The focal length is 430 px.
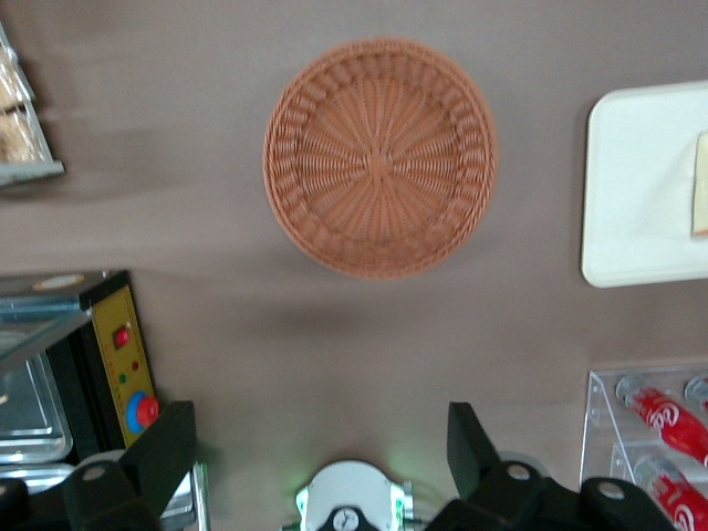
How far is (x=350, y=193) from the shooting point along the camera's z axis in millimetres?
587

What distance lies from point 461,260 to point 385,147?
0.196m

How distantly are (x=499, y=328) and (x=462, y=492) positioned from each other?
56.0 centimetres

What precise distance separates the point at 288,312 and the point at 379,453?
0.294m

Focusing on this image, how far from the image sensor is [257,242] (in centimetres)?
62.3

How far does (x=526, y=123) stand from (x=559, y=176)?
0.287ft

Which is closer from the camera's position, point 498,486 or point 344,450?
point 498,486

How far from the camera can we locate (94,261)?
63.7 cm

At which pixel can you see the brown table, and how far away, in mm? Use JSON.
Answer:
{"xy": [222, 322], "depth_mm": 661}

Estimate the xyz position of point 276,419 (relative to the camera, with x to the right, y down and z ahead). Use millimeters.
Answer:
(-135, 247, 712)

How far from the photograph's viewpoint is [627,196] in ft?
1.946

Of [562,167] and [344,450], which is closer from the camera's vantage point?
[562,167]

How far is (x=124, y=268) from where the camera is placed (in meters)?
0.639

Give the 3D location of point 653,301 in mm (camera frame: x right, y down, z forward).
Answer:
(444, 45, 638)

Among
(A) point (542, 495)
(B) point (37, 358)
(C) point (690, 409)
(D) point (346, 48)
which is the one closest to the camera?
(A) point (542, 495)

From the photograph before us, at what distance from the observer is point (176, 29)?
543 millimetres

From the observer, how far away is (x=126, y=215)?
2.017 feet

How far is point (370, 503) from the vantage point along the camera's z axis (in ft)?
2.147
